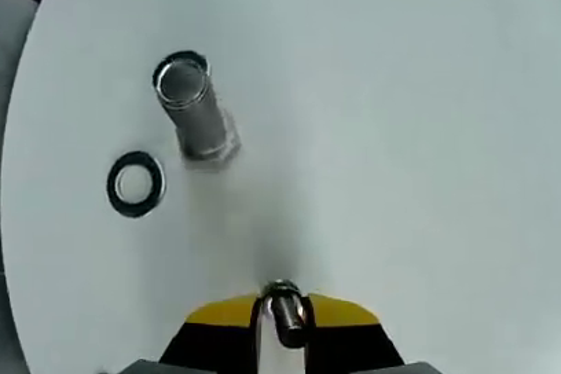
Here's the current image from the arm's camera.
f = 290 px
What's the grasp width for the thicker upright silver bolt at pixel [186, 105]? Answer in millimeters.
approx. 18 mm
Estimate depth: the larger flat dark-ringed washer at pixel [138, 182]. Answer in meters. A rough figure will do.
approx. 0.15 m
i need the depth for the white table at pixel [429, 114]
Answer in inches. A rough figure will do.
approx. 7 in
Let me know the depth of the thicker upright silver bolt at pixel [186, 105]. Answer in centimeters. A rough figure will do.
approx. 9 cm
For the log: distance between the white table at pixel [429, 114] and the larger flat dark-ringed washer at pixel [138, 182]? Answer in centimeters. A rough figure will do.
approx. 18 cm
